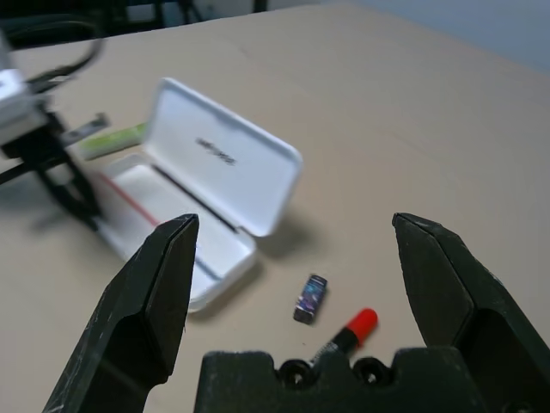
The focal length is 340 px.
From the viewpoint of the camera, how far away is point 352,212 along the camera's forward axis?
1.253ft

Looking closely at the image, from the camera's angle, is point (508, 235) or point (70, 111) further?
point (70, 111)

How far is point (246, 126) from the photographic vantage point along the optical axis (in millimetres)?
310

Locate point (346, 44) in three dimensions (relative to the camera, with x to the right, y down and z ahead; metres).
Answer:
(0.180, -0.385, 0.801)

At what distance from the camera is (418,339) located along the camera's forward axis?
280 millimetres

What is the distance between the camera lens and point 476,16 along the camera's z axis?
0.818 m

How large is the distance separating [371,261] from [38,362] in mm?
290

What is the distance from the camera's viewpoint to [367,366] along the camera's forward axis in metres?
0.063

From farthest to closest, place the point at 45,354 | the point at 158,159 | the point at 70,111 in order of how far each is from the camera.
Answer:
the point at 70,111
the point at 158,159
the point at 45,354

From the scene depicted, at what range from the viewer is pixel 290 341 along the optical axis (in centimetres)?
27.1

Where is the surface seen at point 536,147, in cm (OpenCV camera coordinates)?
(40.3, -8.9, 50.9)

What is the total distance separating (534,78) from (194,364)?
34.32 inches

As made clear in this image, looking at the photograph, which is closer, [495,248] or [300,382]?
[300,382]

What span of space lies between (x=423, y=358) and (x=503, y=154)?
21.31 inches

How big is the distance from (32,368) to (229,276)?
0.158 meters

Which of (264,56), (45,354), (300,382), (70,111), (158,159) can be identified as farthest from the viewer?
(264,56)

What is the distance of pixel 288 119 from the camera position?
1.725 feet

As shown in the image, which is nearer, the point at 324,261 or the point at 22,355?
the point at 22,355

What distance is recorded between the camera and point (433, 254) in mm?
95

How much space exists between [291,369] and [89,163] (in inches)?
16.91

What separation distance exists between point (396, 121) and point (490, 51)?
50.0cm

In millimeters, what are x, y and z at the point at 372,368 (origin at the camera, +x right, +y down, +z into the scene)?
(19, 30, 63)

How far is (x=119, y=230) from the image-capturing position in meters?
0.341
